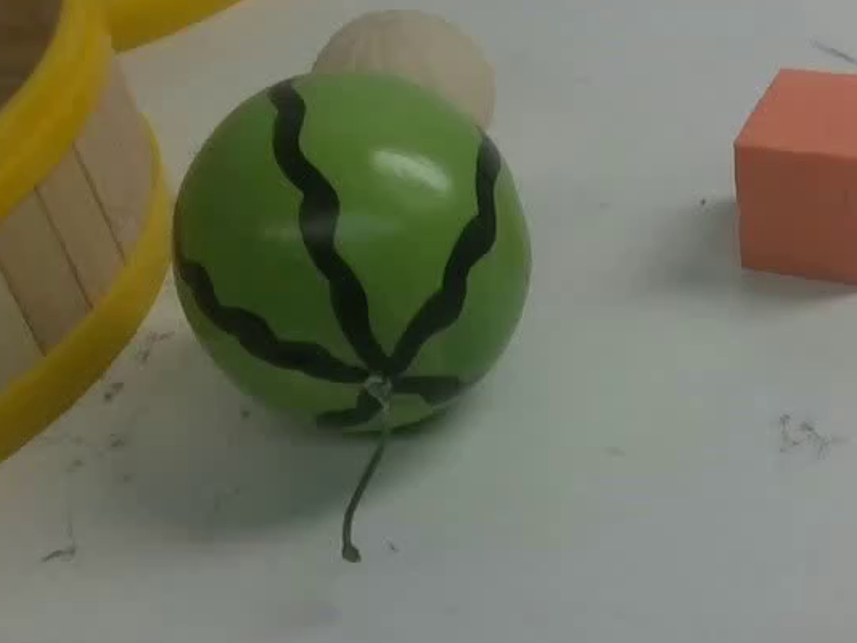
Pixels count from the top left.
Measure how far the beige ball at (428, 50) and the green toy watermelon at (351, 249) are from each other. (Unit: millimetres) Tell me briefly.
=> Best guess: 122 mm.
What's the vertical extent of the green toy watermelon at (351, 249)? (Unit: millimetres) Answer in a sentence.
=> It stands 73 mm high.
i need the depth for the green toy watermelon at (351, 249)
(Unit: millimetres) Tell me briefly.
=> About 277 mm.
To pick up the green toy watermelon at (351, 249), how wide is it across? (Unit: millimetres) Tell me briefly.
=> Close to 72 mm.
